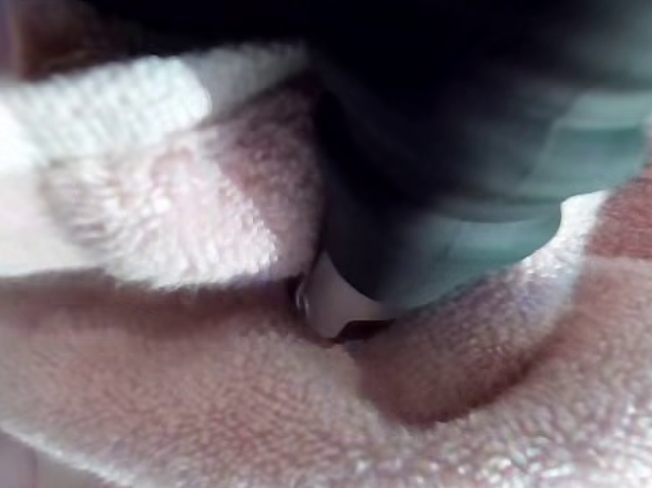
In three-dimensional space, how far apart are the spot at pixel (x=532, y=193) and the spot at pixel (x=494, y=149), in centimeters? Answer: 1.1 centimeters
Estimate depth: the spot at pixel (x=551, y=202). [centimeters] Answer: 6.6 centimeters
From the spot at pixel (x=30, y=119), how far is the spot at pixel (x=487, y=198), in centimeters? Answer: 8.7 centimeters
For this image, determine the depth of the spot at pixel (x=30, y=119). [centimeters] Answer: 8.2 centimeters
